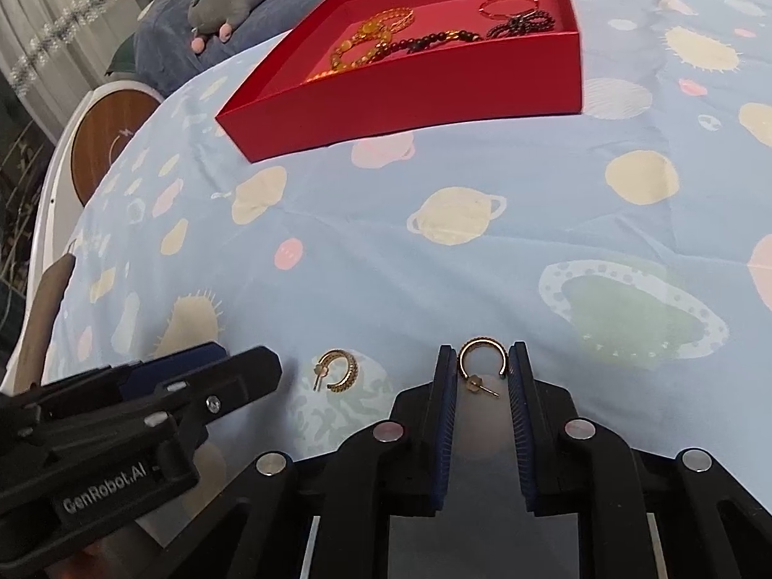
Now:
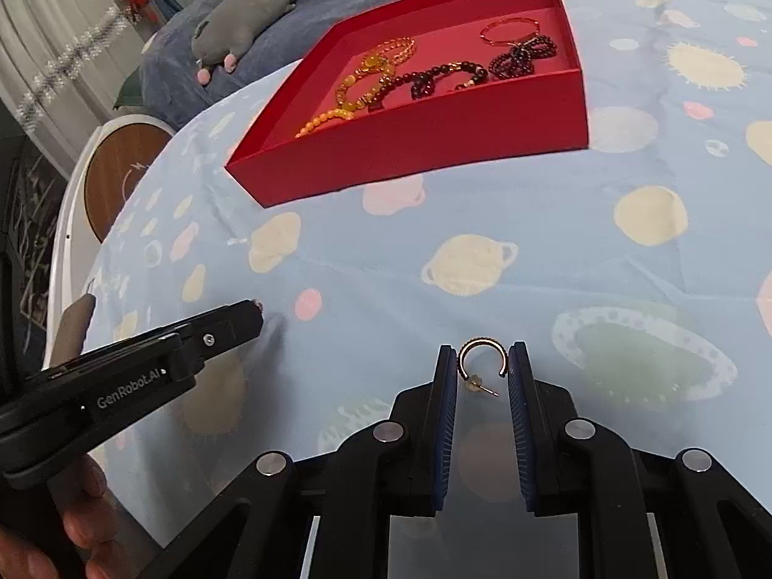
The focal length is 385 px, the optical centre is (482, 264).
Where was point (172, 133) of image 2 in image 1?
[162, 100]
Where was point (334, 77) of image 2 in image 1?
[330, 41]
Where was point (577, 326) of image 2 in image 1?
[565, 278]
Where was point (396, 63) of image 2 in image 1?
[394, 30]
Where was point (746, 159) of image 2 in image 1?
[738, 135]
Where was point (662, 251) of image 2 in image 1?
[653, 211]
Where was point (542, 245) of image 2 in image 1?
[532, 199]
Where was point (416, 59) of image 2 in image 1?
[414, 28]
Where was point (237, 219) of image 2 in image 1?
[223, 174]
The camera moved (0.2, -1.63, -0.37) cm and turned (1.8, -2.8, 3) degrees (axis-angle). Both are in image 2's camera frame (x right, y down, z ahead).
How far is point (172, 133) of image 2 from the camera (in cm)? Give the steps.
Same point in image 1: (162, 100)
Lens distortion: too large to triangulate
Depth by eye ≈ 93.8 cm
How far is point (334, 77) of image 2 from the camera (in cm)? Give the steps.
Same point in image 1: (330, 41)
Lens distortion: too large to triangulate
Depth by eye ≈ 35.1 cm
